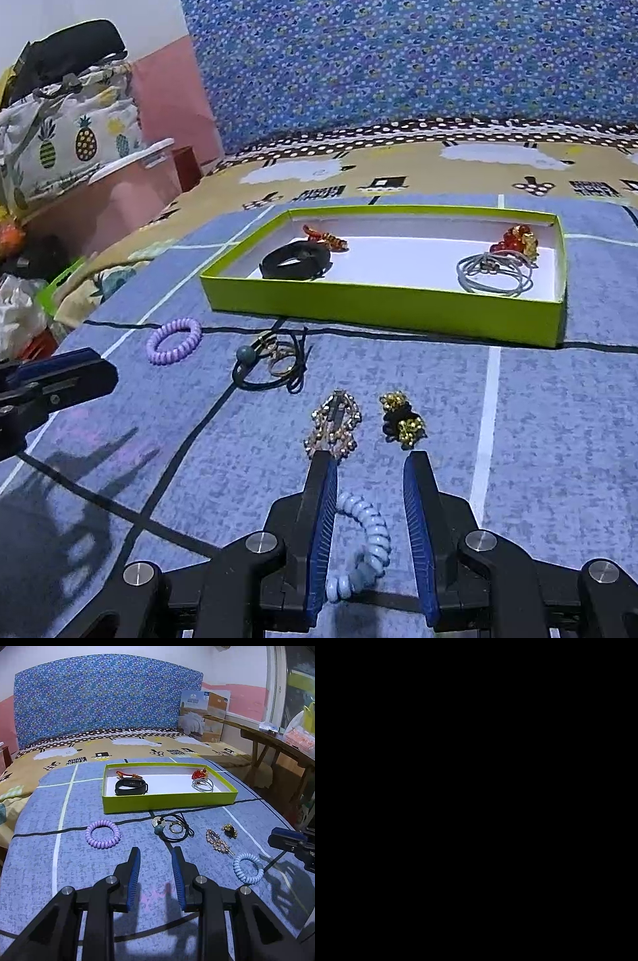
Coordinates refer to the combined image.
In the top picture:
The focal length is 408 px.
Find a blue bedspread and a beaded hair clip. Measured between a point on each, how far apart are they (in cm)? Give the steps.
Blue bedspread: at (601, 435), depth: about 17.7 cm
Beaded hair clip: at (335, 425), depth: about 21.2 cm
Difference in the image plane: about 13.4 cm
Depth difference = 21.2 - 17.7 = 3.5 cm
Total distance = sqrt(difference in the image plane^2 + depth difference^2) = sqrt(13.4^2 + 3.5^2) = 13.8 cm
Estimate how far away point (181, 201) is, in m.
1.005
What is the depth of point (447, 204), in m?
0.438
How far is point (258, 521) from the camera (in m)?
0.173
